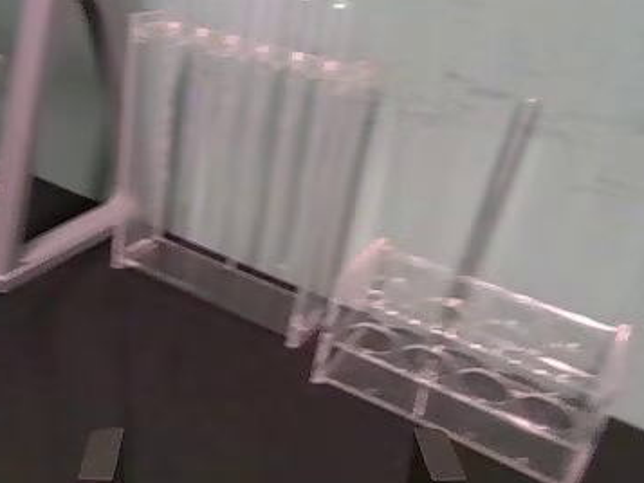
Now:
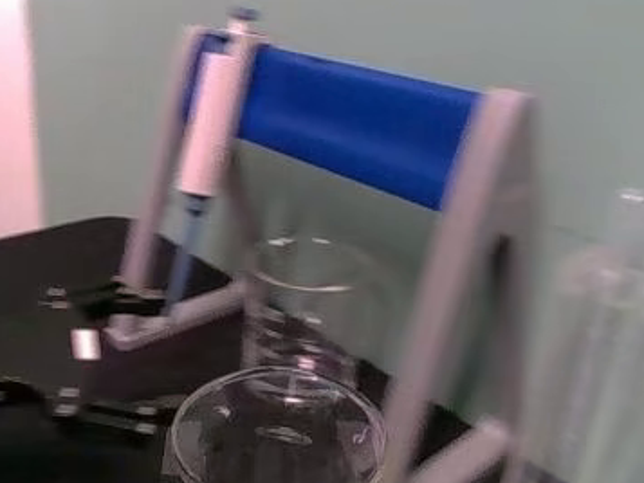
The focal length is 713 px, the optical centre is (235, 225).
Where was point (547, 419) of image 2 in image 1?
[142, 163]
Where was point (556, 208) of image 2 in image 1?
out of view
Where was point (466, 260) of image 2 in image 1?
[48, 9]
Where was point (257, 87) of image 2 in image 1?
out of view
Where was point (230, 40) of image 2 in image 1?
out of view
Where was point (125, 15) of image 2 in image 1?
out of view
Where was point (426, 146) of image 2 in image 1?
out of view
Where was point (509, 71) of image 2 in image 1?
out of view
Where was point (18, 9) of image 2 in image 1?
out of view
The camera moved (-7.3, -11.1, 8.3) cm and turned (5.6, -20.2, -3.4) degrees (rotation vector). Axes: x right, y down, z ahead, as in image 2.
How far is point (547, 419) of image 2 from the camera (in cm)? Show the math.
Same point in image 1: (142, 163)
Lens distortion: small
With the camera's turn undone = (142, 163) rotated by (-5.6, 20.2, 3.4) degrees = (398, 235)
Shift in y = 235 − 419 = -184 px
Pixels from centre = 235 − 225 = 10 px
Depth = (focal length × move down − pixels from centre × move ahead) / shift = (713 × (-11.1) − 10 × 8.3) / (-184) = (-7914.3 − 83) / (-184) = -7997.3 / (-184) = 43.5 cm
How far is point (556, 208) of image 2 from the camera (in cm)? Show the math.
Same point in image 1: out of view, so can't triangulate
Depth ≈ 45.7 cm
